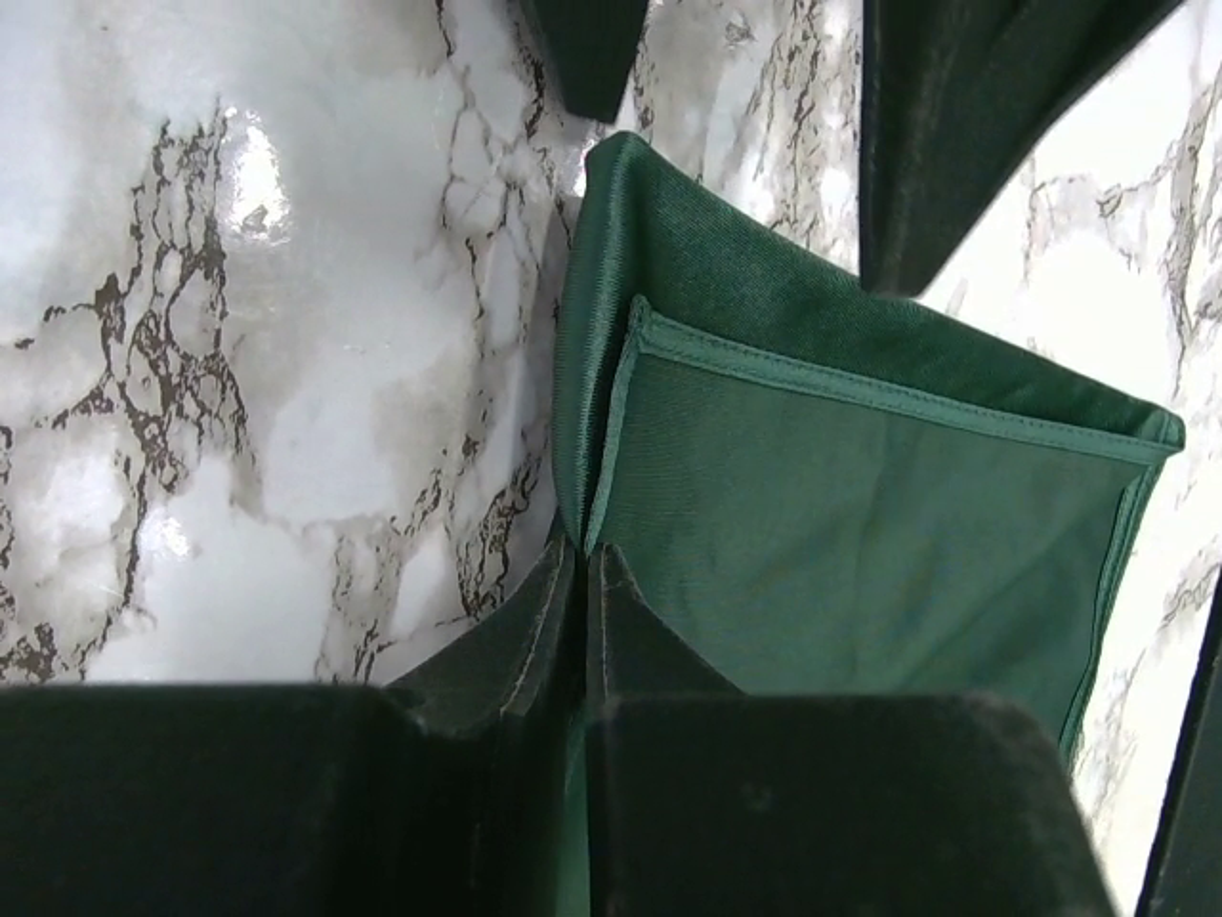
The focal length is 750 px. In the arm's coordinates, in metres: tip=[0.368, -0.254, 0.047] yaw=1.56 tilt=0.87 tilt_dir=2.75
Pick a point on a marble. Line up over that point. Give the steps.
Marble: at (287, 214)
Going straight down, the gripper lands at: (542, 540)
Error right in the picture ≈ -0.053 m
Error up in the picture ≈ 0.068 m
Picture right, in the arm's axes = (cos(yaw), sin(yaw)) = (cos(1.56), sin(1.56)) = (0.011, 1.000)
Picture up, in the arm's axes = (-sin(yaw), cos(yaw)) = (-1.000, 0.011)
Move = error right * picture right + error up * picture up = -0.053 * (0.011, 1.000) + 0.068 * (-1.000, 0.011) = (-0.069, -0.052) m
New position = tip + move = (0.368, -0.254) + (-0.069, -0.052) = (0.299, -0.306) m
Distance to move = sqrt((-0.069)^2 + (-0.052)^2) = 0.086 m
Lined up already (within 0.02 m)? 0.086 >= 0.02, so no
